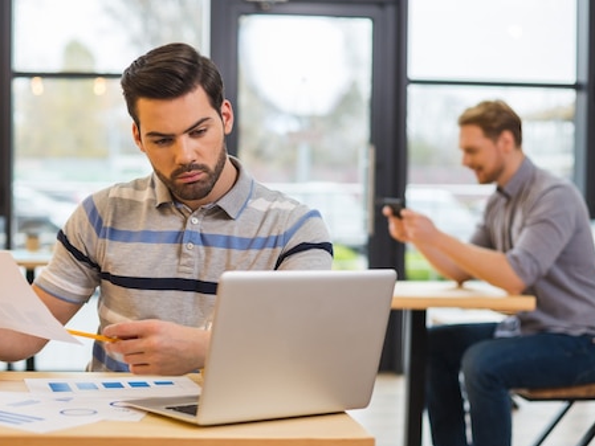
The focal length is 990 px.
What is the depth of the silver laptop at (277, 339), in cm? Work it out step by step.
Edge pixels: (125, 403), (371, 400)
True span ≈ 34.7 cm
Span in pixels = √((371 − 125)² + (403 − 400)²) = 246 px
Depth = focal length × true span ÷ span in pixels = 990 × 34.7 ÷ 246 = 139.6 cm
